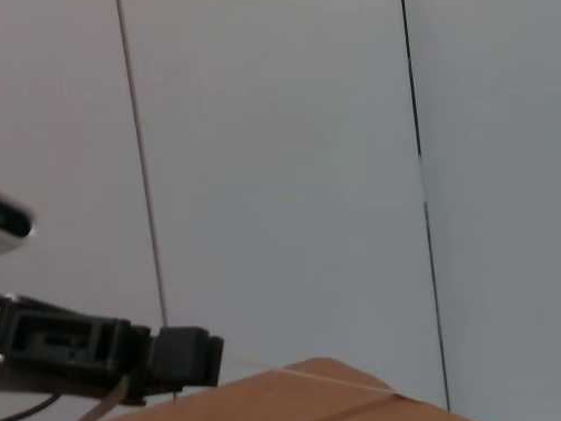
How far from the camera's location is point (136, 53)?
668mm

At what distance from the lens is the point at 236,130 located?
28.54 inches

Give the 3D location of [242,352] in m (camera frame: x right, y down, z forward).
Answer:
(-0.043, 0.159, 0.755)

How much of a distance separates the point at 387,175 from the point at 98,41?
1.233 ft

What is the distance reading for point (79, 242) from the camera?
65.2 centimetres

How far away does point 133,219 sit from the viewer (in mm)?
677

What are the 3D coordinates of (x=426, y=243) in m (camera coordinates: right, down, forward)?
(0.190, 0.043, 0.868)

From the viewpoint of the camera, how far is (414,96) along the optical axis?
0.853 metres

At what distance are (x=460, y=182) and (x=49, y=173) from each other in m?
0.468

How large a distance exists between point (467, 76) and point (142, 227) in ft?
1.330

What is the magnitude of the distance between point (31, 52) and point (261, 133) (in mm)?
243

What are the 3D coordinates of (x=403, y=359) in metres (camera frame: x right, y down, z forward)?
(0.158, 0.192, 0.863)

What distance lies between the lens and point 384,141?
0.826 m

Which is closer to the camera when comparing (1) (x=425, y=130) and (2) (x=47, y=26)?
(2) (x=47, y=26)

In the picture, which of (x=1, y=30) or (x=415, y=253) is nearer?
(x=1, y=30)

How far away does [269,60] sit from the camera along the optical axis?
0.740 m

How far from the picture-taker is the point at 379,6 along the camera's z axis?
0.812 meters

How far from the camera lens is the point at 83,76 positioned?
64.5 cm

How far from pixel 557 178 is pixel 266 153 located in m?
0.310

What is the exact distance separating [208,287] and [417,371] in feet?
1.059
